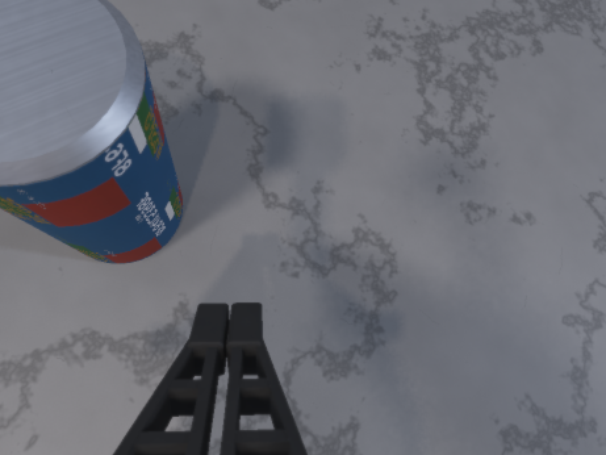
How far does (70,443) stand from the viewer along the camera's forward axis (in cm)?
16.5

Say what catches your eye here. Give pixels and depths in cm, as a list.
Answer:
- can (33, 108): 8.4 cm

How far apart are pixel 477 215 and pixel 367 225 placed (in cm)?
7.9

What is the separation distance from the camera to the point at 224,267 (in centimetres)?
20.5

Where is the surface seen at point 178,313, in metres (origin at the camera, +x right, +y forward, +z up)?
(-0.069, 0.192, -0.047)

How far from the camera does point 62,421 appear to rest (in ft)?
0.55

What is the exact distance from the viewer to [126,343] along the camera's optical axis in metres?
0.18

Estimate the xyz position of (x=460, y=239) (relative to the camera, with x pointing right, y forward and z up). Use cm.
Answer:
(10.1, 24.4, -0.8)

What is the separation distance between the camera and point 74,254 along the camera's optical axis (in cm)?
18.8

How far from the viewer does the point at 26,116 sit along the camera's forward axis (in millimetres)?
83

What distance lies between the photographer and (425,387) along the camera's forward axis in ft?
0.70

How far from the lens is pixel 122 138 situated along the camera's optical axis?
94 mm

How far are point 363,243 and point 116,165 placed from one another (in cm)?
16.0
